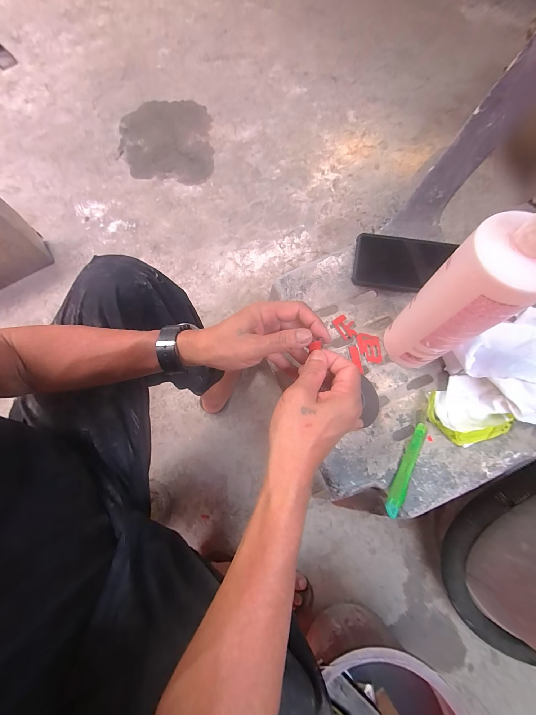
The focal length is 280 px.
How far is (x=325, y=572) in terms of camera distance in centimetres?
64.0

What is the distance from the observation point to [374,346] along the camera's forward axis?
420 mm

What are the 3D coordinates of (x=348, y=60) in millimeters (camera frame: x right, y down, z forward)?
(351, -1296, 1202)

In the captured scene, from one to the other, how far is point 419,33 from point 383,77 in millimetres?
327

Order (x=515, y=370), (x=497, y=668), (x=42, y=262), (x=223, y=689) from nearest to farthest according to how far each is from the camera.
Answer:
(x=223, y=689) → (x=515, y=370) → (x=497, y=668) → (x=42, y=262)

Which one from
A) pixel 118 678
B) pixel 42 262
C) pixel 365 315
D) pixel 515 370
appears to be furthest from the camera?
pixel 42 262

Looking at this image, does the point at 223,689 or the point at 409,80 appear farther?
the point at 409,80

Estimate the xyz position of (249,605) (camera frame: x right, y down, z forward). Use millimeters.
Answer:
(-13, 177, 197)

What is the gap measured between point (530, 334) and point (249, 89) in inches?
56.61

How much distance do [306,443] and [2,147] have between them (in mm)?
1624

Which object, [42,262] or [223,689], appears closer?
[223,689]

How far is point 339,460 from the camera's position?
0.349 m

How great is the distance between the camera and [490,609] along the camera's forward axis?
20.58 inches

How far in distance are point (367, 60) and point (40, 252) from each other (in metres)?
1.543

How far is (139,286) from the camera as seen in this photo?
362mm

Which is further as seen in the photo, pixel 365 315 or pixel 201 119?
pixel 201 119

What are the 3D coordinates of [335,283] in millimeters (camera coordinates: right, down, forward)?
(108, -118, 438)

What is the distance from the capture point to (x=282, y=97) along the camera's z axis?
3.794 ft

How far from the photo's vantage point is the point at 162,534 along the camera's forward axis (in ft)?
1.247

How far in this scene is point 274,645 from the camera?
0.191 meters

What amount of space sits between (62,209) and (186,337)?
3.522 ft

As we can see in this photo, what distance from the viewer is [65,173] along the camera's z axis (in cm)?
103.9

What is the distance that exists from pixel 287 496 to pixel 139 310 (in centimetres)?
29.9
